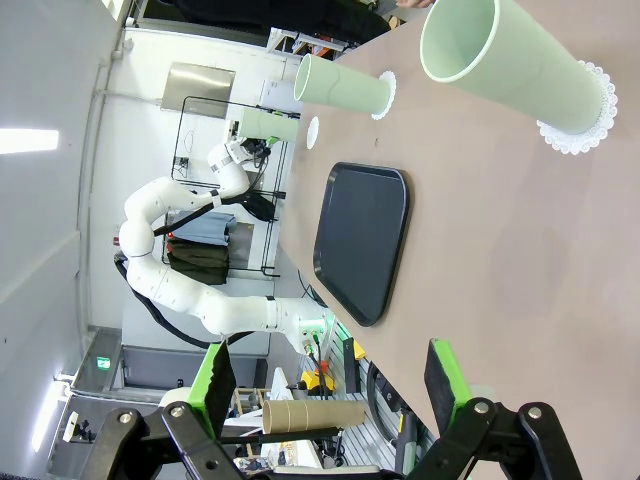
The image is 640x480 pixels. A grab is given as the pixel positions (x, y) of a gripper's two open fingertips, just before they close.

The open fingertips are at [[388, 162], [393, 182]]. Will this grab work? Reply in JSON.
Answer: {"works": false, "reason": "slips"}

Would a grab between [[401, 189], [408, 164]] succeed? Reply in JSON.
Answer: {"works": true}

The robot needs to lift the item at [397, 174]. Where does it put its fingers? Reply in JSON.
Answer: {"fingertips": [[397, 220], [422, 194]]}

